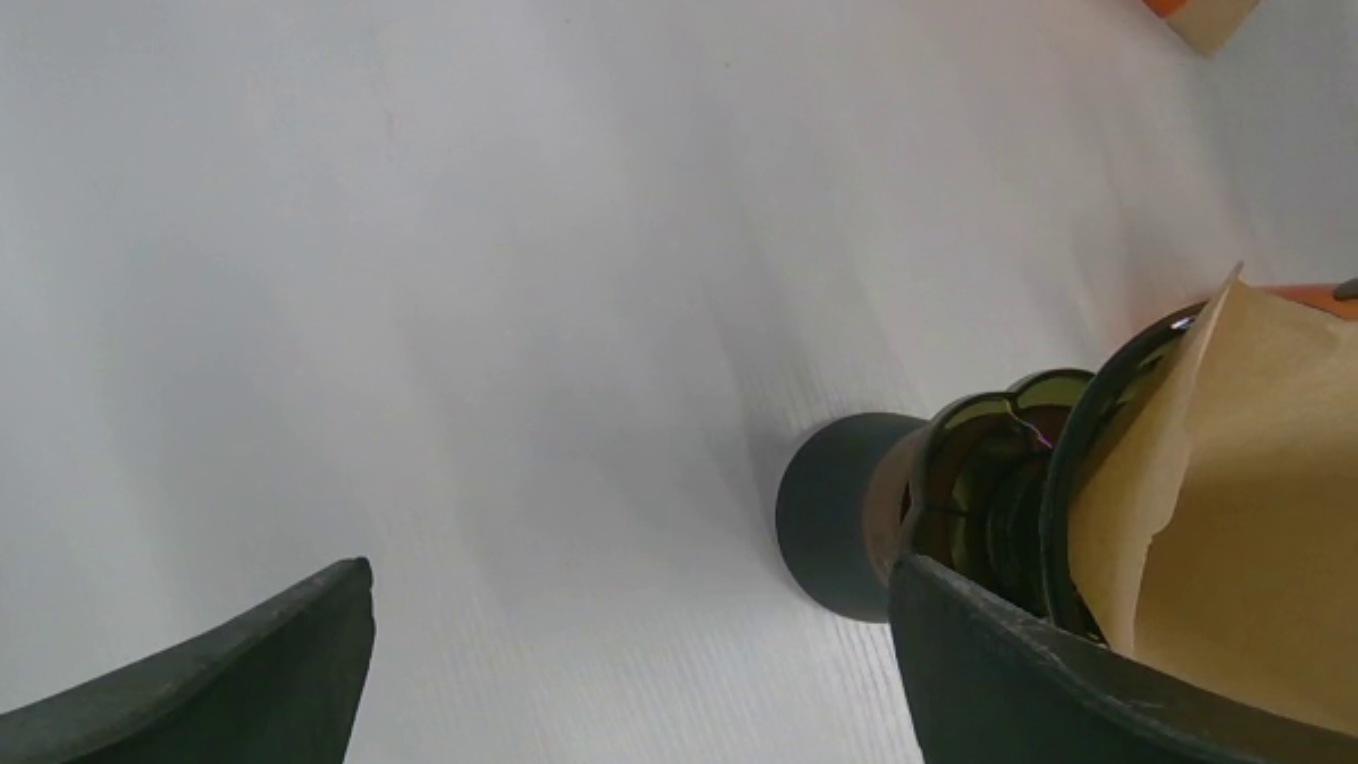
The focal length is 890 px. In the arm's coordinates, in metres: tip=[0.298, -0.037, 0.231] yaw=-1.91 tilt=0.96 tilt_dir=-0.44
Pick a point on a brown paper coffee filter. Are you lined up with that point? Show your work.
Brown paper coffee filter: at (1214, 518)
Going straight down, the gripper lands at: (561, 551)
Offset right in the image ≈ 0.145 m
Offset up in the image ≈ 0.010 m
Image right, in the arm's axes = (cos(yaw), sin(yaw)) = (cos(-1.91), sin(-1.91)) = (-0.333, -0.943)
Image up, in the arm's axes = (-sin(yaw), cos(yaw)) = (0.943, -0.333)
Move = offset right × image right + offset up × image up = 0.145 × (-0.333, -0.943) + 0.010 × (0.943, -0.333) = (-0.039, -0.140) m
Goal = tip + move = (0.298, -0.037) + (-0.039, -0.140) = (0.259, -0.177) m
Length of the move = √((-0.039)² + (-0.140)²) = 0.145 m
Lined up (within 0.02 m)? 0.145 ≥ 0.02, so no
